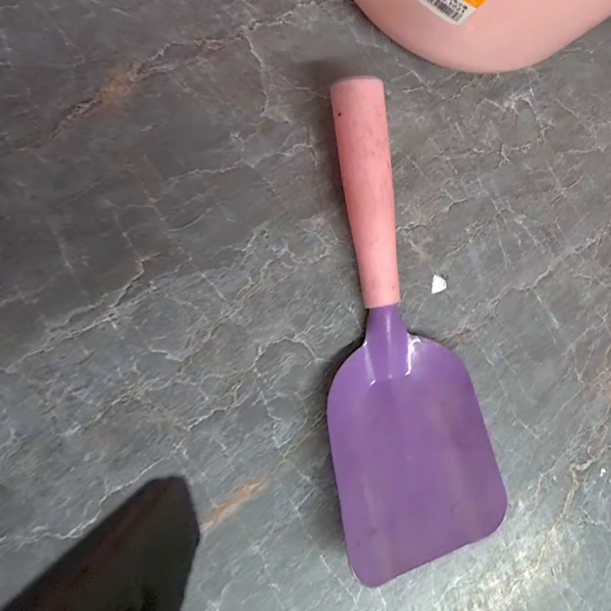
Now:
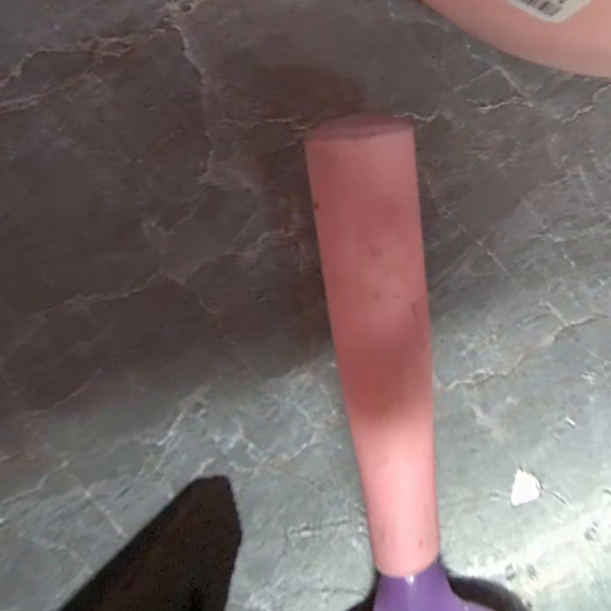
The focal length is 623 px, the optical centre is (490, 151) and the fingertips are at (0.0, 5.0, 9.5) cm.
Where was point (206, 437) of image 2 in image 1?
[268, 248]
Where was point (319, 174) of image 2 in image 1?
[340, 97]
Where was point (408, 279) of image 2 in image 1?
[385, 150]
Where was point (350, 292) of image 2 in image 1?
[358, 152]
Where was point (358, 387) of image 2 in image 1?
[357, 205]
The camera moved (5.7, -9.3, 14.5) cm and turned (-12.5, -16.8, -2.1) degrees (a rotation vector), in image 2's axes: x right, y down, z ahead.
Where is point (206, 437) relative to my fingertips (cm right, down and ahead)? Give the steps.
Match in image 1: (268, 248)
Lens distortion: small
Without the rotation = (268, 248) rotated by (12.5, 16.8, 2.1) degrees = (460, 104)
Shift in y = 104 - 437 = -333 px
Pixels from centre = 104 - 151 = -47 px
Depth = (focal length * move down - pixels from centre * move ahead) / shift = (623 * (-9.3) - (-47) * 14.5) / (-333) = (-5793.9 - (-681.5)) / (-333) = -5112.4 / (-333) = 15.4 cm
Right of the camera ~ -7.0 cm
Down from the camera ~ 6.6 cm
From the fingertips = (right, down, depth) - fingertips = (-7.0, 6.6, 15.4) - (0.0, 5.0, 9.5) = (-7.0, 1.6, 5.9) cm
Between the fingers? no
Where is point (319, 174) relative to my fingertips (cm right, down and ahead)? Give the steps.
Match in image 1: (340, 97)
Lens distortion: small
Without the rotation = (340, 97) rotated by (12.5, 16.8, 2.1) degrees = (528, -45)
Shift in y = -45 - 174 = -219 px
Pixels from centre = -45 - 151 = -196 px
Depth = (focal length * move down - pixels from centre * move ahead) / shift = (623 * (-9.3) - (-196) * 14.5) / (-219) = (-5793.9 - (-2842)) / (-219) = -2951.9 / (-219) = 13.5 cm
Right of the camera = (x - centre x) * depth / focal length = (319 - 490) * 13.5 / 623 = -3.7 cm
Down from the camera = (y - centre y) * depth / focal length = (174 - 151) * 13.5 / 623 = 0.5 cm
From the fingertips = (right, down, depth) - fingertips = (-3.7, 0.5, 13.5) - (0.0, 5.0, 9.5) = (-3.7, -4.5, 4.0) cm
Between the fingers? no
